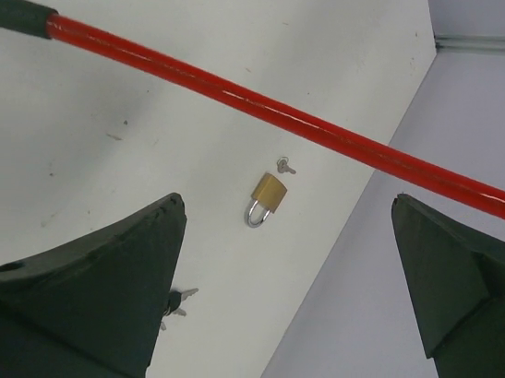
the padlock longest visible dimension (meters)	0.072
